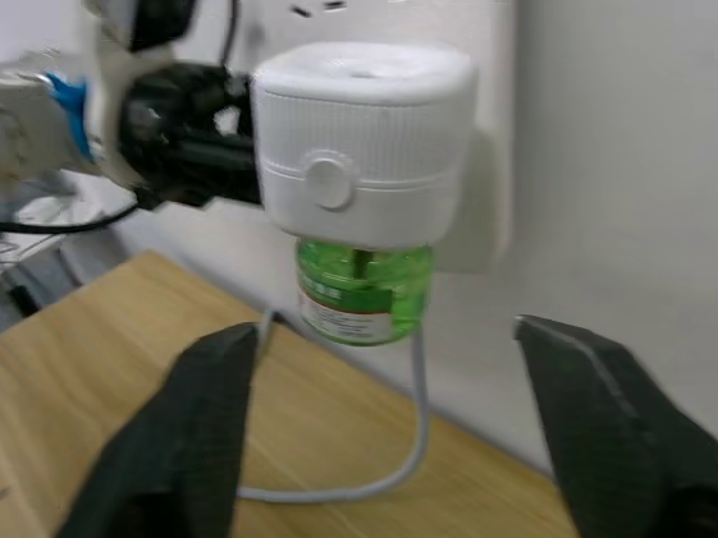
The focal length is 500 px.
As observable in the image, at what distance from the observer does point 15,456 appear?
40.4cm

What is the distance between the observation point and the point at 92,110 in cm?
20.7

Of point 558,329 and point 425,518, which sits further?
point 425,518

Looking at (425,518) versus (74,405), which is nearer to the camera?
(425,518)

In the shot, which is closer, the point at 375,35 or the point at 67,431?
the point at 375,35

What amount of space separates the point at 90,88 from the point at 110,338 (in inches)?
14.62

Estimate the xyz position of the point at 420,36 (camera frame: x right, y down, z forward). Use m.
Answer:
(0.022, -0.084, 0.182)

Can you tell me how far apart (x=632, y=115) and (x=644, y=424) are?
141 millimetres

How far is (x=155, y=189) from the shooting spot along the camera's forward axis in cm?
22.8

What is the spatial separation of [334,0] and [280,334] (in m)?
0.320

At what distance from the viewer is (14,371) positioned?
497 millimetres

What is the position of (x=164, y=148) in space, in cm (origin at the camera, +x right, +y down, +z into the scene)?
(-8.4, -5.2, 21.5)

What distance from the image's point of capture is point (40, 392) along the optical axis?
1.515 feet

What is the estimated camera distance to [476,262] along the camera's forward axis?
23.6cm

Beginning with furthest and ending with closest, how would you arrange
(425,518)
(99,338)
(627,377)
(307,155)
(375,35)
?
(99,338), (425,518), (375,35), (307,155), (627,377)

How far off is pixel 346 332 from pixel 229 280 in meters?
0.415

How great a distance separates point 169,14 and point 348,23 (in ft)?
0.240

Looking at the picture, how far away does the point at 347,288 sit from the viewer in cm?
15.2

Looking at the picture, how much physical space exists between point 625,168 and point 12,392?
0.543 m

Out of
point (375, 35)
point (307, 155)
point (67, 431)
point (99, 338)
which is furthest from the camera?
point (99, 338)

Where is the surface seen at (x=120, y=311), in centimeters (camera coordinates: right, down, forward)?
(-26.4, 4.8, 54.7)

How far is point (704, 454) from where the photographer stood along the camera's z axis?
6.3 centimetres

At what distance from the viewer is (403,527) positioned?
0.980ft
